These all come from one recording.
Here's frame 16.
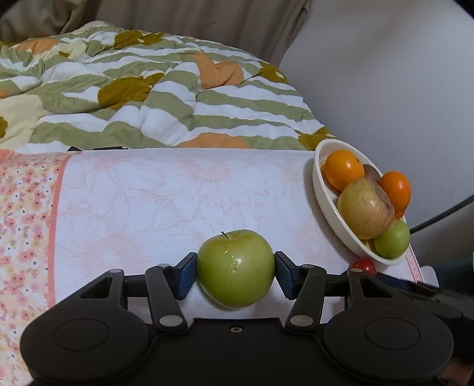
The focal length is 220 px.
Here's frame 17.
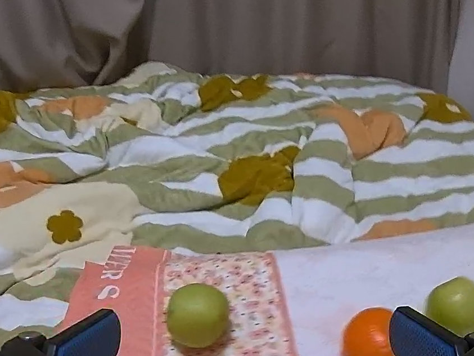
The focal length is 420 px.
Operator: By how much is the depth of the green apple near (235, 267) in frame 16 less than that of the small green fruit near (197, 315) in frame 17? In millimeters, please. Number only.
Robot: 186
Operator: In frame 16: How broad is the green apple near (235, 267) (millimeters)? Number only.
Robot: 50
